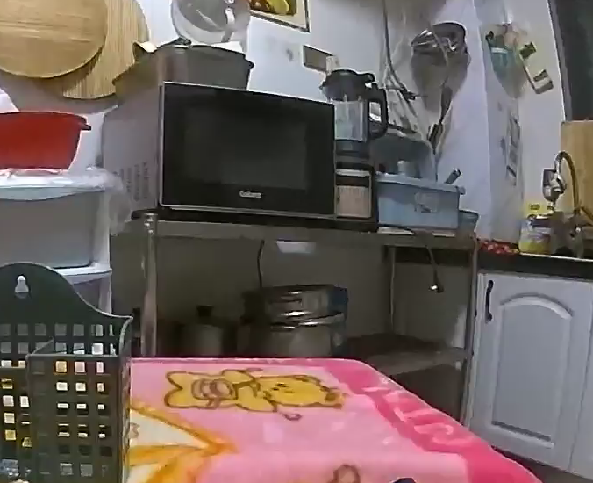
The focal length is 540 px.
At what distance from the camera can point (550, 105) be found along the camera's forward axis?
2086mm

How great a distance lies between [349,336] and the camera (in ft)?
6.08

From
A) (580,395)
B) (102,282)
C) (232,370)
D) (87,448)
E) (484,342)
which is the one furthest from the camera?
(484,342)

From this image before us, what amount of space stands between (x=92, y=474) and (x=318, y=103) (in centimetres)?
99.7

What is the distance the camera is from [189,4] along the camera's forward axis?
1.44 m

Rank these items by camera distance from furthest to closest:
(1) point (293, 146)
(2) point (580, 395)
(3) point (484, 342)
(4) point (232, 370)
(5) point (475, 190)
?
(5) point (475, 190) → (3) point (484, 342) → (2) point (580, 395) → (1) point (293, 146) → (4) point (232, 370)

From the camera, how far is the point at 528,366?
1580 millimetres

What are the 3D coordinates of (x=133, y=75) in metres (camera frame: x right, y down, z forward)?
(-0.351, -0.389, 1.160)

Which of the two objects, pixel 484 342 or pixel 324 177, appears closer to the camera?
pixel 324 177

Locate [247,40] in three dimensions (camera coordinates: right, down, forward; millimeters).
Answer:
(-123, -633, 1616)

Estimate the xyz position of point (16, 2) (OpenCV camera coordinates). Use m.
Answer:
(-0.639, -0.627, 1.115)

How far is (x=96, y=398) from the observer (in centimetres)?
31.2

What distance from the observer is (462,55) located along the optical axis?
6.677ft

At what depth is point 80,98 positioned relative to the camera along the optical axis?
1.25 m

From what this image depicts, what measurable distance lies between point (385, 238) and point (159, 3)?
0.91 m

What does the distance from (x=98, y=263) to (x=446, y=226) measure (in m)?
1.14

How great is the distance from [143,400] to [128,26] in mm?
1115

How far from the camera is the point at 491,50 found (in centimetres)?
205.4

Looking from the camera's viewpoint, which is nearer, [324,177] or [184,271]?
[324,177]

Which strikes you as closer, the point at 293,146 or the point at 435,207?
the point at 293,146

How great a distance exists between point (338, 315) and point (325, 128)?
438 mm

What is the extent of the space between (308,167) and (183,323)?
0.50 m

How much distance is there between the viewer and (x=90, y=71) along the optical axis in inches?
49.38
